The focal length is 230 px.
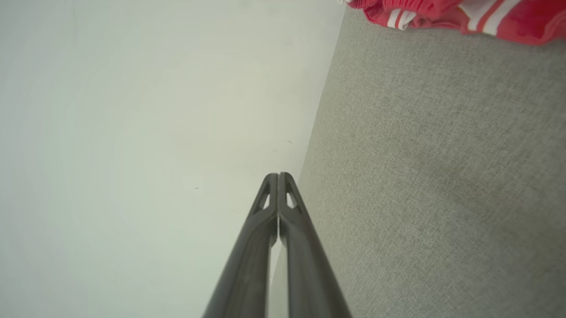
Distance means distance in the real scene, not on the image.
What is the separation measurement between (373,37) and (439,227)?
224 millimetres

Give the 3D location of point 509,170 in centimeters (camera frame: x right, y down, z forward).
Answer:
(12.0, 0.6, 11.3)

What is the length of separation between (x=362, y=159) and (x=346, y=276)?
135 millimetres

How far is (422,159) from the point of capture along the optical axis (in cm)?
16.9

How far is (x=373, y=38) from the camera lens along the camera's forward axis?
26.6cm

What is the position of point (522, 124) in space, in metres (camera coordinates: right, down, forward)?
(0.123, -0.018, 0.110)

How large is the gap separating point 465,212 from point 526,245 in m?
0.03

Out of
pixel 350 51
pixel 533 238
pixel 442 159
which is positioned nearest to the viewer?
pixel 533 238

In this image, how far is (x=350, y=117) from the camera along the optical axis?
0.998ft

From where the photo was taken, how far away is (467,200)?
13.1 centimetres

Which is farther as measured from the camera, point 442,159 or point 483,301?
point 442,159

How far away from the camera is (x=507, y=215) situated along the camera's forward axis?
0.363 ft

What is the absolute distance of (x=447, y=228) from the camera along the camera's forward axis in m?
0.14

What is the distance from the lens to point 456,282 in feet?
0.42

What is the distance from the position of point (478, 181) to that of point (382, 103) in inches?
5.14

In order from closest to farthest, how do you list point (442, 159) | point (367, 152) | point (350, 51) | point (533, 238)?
point (533, 238), point (442, 159), point (367, 152), point (350, 51)

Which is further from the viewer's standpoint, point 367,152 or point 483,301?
point 367,152

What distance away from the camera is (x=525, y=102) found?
10.9 cm

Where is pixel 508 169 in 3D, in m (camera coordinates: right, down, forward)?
(0.120, 0.005, 0.113)

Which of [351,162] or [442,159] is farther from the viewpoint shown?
[351,162]

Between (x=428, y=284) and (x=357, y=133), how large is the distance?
7.12 inches

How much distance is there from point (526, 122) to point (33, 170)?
78.2 centimetres

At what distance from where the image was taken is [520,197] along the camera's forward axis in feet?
0.35
